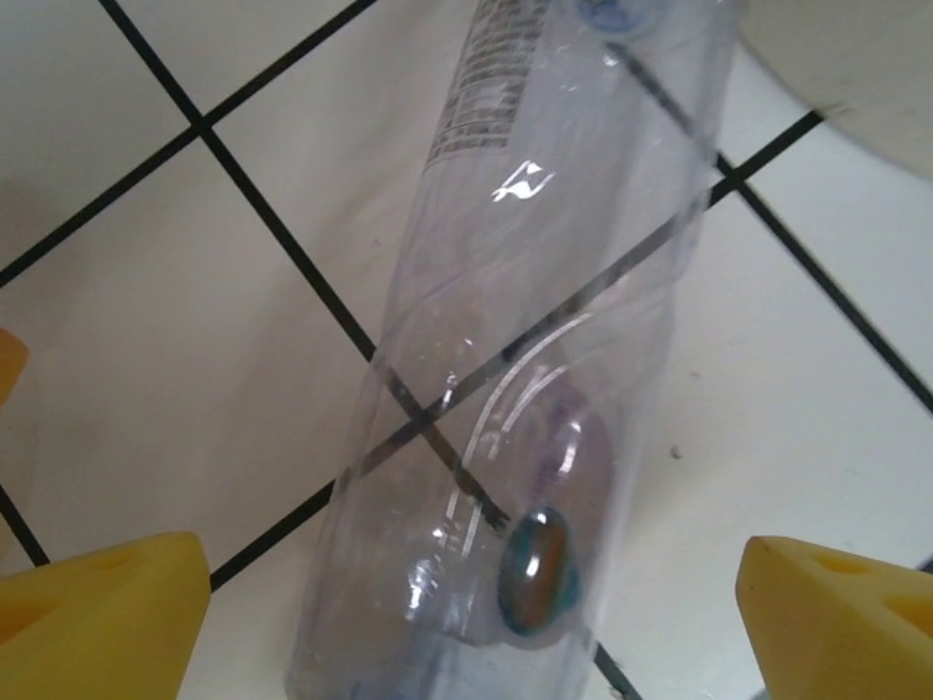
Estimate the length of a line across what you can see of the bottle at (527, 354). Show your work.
Actual size ≈ 6.9 cm
Edge pixels: (385, 319), (656, 386)
Size in the image = √((656 - 385)² + (386 - 319)²) = 279 px
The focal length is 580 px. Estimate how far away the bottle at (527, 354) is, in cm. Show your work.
Depth = focal length × actual size / size in the image = 580 × 6.9 / 279 = 14.3 cm
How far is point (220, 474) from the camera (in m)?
0.146
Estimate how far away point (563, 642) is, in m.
0.136
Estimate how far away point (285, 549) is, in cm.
14.3
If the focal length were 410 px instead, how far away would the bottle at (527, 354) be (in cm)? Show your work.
Depth = focal length × actual size / size in the image = 410 × 6.9 / 279 = 10.1 cm
